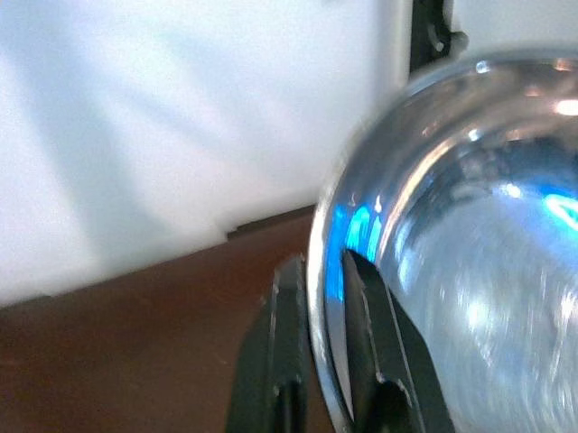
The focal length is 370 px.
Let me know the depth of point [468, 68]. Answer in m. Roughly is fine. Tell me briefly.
In this image, the depth of point [468, 68] is roughly 0.12 m.
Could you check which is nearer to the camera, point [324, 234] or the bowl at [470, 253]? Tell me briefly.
Checking point [324, 234] against the bowl at [470, 253], the one with less depth is point [324, 234].
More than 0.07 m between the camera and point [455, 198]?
yes
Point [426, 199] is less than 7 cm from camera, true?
no
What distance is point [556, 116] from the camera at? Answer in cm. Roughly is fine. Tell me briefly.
The range from the camera to point [556, 116] is 14 cm.
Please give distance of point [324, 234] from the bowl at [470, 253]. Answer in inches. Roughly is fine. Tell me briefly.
Between point [324, 234] and the bowl at [470, 253], the distance is 3 in.
